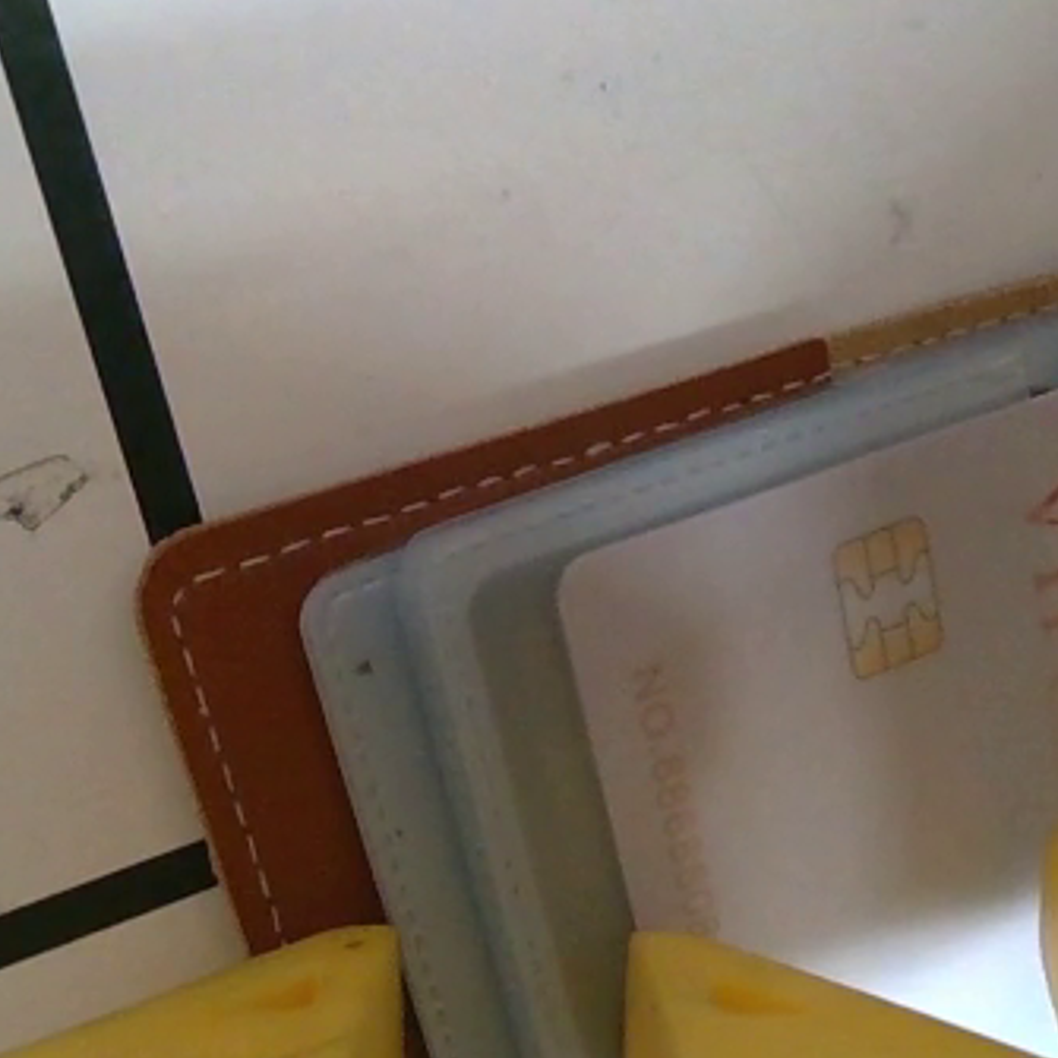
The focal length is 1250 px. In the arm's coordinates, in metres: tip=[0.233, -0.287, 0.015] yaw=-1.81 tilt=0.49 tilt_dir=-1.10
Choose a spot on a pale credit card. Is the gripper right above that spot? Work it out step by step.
Pale credit card: at (854, 686)
Where the gripper would land: (515, 989)
Gap right in the picture ≈ 0.028 m
Gap up in the picture ≈ 0.021 m
Picture right, in the arm's axes = (cos(yaw), sin(yaw)) = (cos(-1.81), sin(-1.81)) = (-0.237, -0.972)
Picture up, in the arm's axes = (-sin(yaw), cos(yaw)) = (0.972, -0.237)
Move = gap right · picture right + gap up · picture up = 0.028 · (-0.237, -0.972) + 0.021 · (0.972, -0.237) = (0.014, -0.032) m
Target = tip + move = (0.233, -0.287) + (0.014, -0.032) = (0.247, -0.319) m
Length of the move = √(0.014² + (-0.032)²) = 0.035 m
Lined up (within 0.02 m)? 0.035 ≥ 0.02, so no
